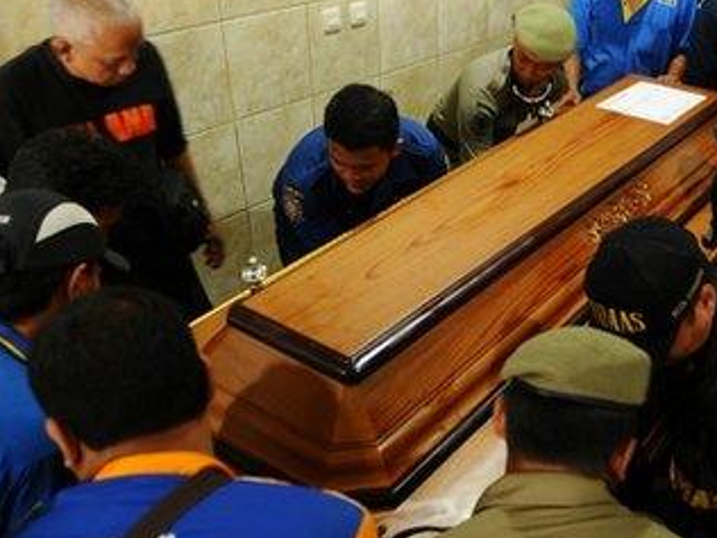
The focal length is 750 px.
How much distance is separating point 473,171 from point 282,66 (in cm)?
141

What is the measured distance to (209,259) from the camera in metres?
2.73

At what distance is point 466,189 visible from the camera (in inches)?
83.4

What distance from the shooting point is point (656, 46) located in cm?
350

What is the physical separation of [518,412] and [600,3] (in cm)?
302

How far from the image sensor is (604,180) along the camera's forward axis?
6.89 feet

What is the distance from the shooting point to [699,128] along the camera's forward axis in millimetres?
2551

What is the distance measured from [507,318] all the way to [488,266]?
0.13m

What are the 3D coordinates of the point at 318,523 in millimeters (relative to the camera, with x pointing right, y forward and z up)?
(-49, 973, -330)

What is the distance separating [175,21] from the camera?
2935 mm

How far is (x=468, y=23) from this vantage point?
160 inches

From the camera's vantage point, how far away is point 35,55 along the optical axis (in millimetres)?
2293

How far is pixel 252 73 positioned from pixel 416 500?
90.2 inches

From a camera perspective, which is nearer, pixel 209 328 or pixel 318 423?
pixel 318 423

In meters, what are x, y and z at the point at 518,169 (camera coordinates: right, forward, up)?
(0.48, 2.21, 0.30)

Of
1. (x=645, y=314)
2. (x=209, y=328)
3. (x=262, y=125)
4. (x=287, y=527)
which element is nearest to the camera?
(x=287, y=527)

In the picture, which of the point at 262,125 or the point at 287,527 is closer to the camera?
the point at 287,527

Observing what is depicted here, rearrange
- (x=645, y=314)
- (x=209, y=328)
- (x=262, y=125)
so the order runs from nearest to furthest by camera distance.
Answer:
(x=645, y=314), (x=209, y=328), (x=262, y=125)

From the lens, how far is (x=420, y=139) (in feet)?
8.55

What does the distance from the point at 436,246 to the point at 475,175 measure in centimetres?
46

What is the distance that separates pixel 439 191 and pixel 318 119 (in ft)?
5.22

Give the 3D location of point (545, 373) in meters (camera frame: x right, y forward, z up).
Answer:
(0.29, 1.13, -0.16)

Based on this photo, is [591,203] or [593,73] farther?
[593,73]
